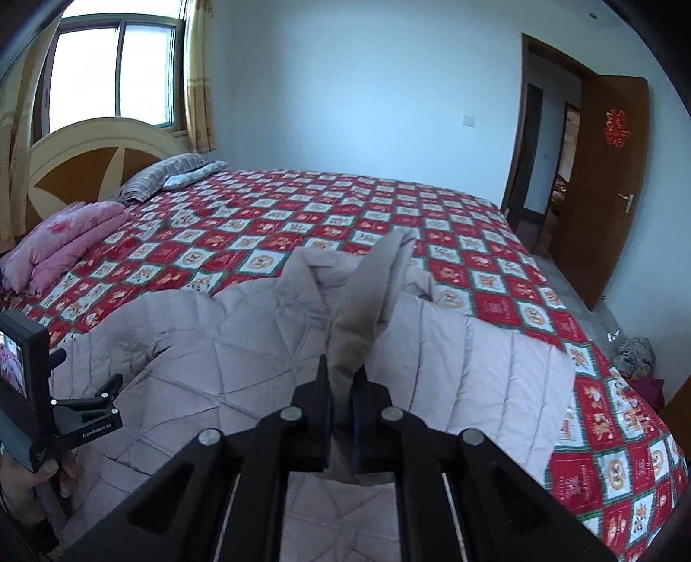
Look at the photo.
Which is closer: point [164, 231], the striped pillow near [160, 177]? Format: JSON
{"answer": "point [164, 231]"}
Which has the larger distance to the camera, point [350, 341] or point [179, 366]? Format: JSON
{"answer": "point [179, 366]"}
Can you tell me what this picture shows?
A black gripper holds part of a pale quilted jacket in front of a bed with a red patterned cover, while a hand at the left holds another black device with a screen.
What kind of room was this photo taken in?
A bedroom
Tell me: the pale pink quilted jacket near [242, 346] or point [354, 404], which is nearer the camera? Format: JSON
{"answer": "point [354, 404]"}
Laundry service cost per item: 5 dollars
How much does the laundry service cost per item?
The laundry service costs 5 dollars per item.
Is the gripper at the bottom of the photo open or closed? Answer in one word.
Closed
